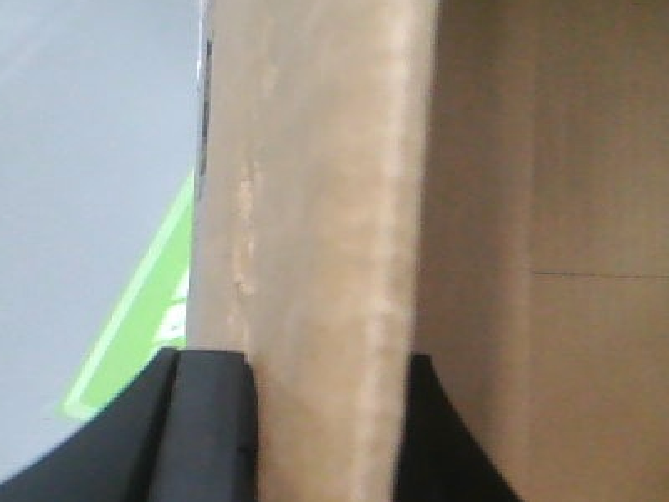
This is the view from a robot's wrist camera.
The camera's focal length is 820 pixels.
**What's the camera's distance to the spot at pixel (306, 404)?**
86mm from the camera.

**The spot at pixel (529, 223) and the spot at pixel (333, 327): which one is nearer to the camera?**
The spot at pixel (333, 327), I think.

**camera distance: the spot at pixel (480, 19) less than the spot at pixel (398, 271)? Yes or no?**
No.

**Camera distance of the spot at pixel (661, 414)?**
Estimated at 361mm.

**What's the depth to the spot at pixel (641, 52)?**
Somewhere near 364mm.

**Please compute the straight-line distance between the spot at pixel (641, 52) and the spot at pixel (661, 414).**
Around 154mm.

